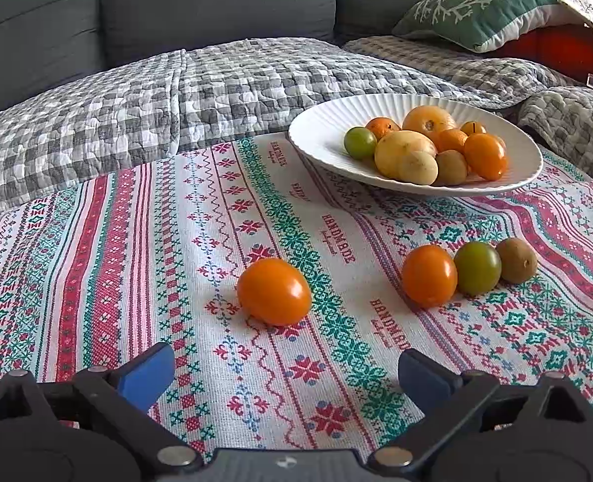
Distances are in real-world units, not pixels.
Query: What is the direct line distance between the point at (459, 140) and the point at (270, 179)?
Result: 16.0 centimeters.
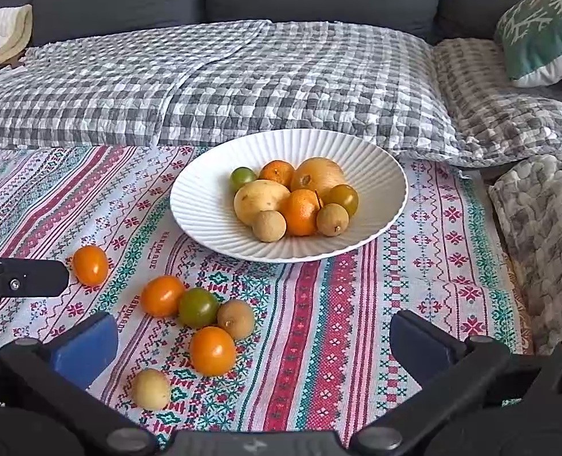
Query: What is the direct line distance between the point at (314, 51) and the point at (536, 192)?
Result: 47.5 centimeters.
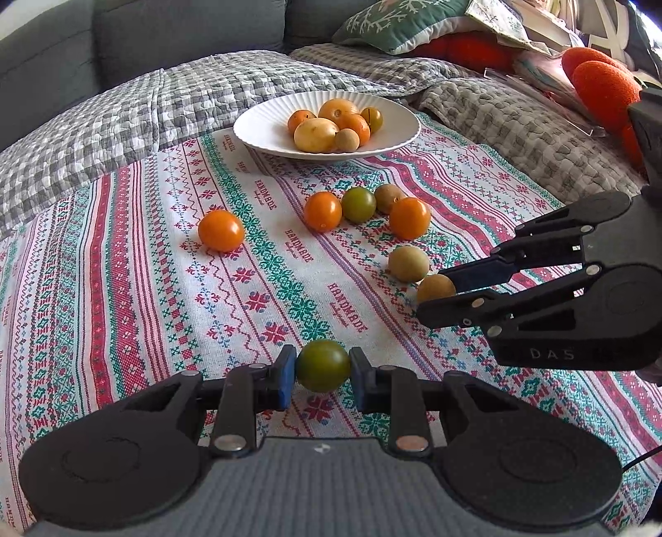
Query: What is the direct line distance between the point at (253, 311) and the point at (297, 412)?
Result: 7.6 centimeters.
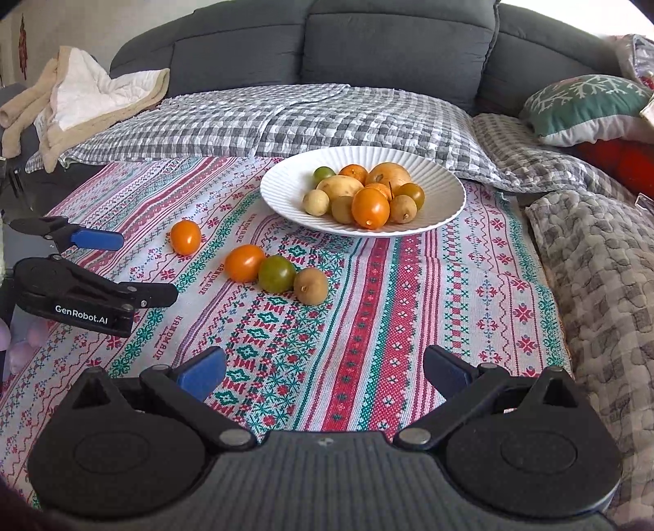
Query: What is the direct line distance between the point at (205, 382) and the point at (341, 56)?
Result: 95.2 centimeters.
